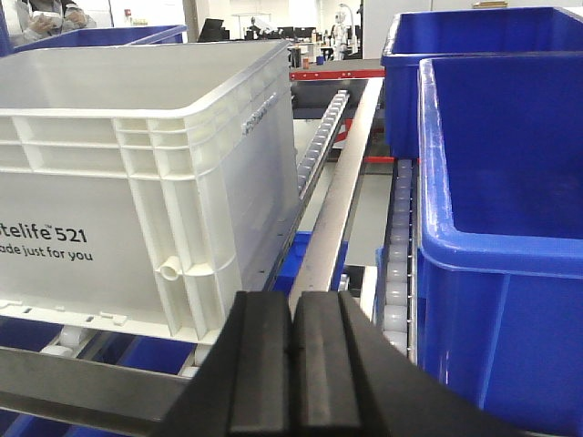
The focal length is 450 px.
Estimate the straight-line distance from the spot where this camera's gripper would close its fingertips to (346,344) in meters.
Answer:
0.032

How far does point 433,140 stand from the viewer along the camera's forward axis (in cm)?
35.0

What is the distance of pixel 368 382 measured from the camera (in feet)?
0.242

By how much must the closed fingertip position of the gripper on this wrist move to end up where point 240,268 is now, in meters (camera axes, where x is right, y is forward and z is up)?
(-0.049, 0.309, -0.030)

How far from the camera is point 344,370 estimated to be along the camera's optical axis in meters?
0.082

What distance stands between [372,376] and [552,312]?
23.7 centimetres

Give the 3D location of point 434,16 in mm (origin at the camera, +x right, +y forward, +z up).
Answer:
(332, 1047, 437)

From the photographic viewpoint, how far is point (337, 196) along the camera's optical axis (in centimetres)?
60.7

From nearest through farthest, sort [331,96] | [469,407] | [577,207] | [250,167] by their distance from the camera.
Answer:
[469,407]
[250,167]
[577,207]
[331,96]

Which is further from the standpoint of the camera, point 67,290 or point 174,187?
point 67,290

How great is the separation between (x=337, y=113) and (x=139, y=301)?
0.737 metres

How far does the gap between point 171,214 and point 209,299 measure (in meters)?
0.088

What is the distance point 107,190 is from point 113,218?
0.092 feet

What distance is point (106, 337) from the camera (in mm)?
454

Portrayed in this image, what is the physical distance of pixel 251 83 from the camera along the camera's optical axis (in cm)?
41.8

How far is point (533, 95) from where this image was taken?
0.637 metres

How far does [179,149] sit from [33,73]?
43.8 cm

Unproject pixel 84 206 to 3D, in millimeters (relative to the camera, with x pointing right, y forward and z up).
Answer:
(-177, 388, -1)

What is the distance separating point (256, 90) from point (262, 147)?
0.203 ft

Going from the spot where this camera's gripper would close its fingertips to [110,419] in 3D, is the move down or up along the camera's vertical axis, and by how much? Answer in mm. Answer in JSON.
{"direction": "down", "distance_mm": 142}

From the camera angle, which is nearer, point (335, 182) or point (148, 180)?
point (148, 180)

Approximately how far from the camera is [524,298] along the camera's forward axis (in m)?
0.263

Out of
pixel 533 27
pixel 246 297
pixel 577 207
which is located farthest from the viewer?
pixel 533 27

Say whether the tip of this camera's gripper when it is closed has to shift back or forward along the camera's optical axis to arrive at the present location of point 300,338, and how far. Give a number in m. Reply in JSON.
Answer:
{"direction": "back", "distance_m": 0.027}

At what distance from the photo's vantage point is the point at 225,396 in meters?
0.073

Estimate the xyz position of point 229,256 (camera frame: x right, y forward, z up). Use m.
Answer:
(-0.054, 0.390, -0.044)

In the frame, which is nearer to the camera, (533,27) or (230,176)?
(230,176)
